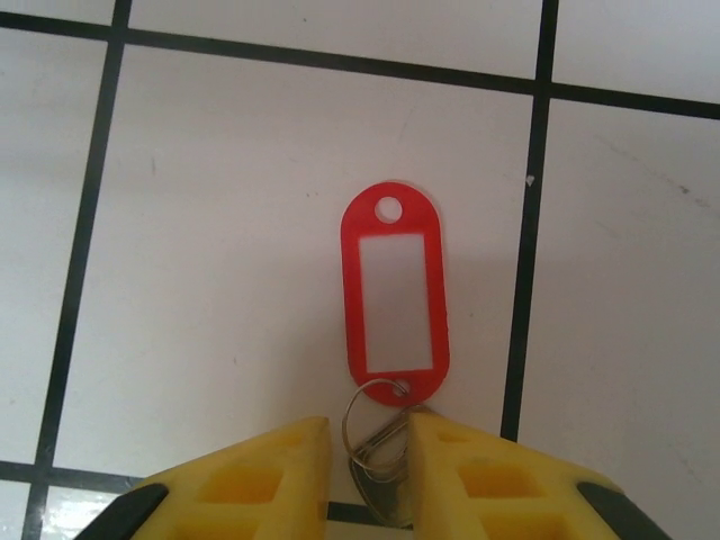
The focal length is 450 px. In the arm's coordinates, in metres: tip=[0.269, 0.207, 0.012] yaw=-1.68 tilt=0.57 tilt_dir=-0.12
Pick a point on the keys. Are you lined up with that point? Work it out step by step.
Keys: at (393, 296)
Spot straight below the gripper: (369, 434)
Offset right in the picture ≈ 0.006 m
Offset up in the picture ≈ 0.030 m
Picture right, in the arm's axes = (cos(yaw), sin(yaw)) = (cos(-1.68), sin(-1.68)) = (-0.109, -0.994)
Picture up, in the arm's axes = (-sin(yaw), cos(yaw)) = (0.994, -0.109)
Move = offset right × picture right + offset up × picture up = 0.006 × (-0.109, -0.994) + 0.030 × (0.994, -0.109) = (0.029, -0.009) m
New position = tip + move = (0.269, 0.207) + (0.029, -0.009) = (0.298, 0.198) m
Distance to move = √(0.029² + (-0.009)²) = 0.030 m
Lined up (within 0.02 m)? 0.030 ≥ 0.02, so no
